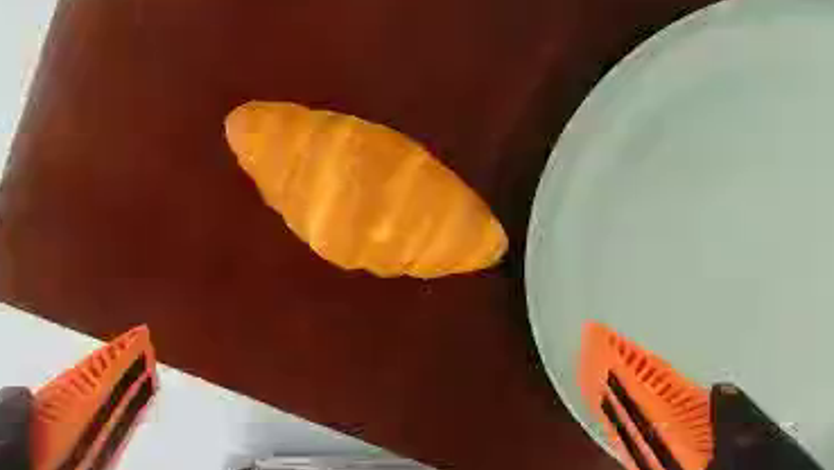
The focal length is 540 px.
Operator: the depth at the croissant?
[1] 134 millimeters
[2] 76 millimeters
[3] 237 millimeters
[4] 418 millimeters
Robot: 3
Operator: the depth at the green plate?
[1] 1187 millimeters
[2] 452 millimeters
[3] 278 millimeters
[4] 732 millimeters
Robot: 3
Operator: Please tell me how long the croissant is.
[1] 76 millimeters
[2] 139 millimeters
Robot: 2
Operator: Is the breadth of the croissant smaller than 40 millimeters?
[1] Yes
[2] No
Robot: 2
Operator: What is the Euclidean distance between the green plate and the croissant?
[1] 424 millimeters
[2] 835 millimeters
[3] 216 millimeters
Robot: 3
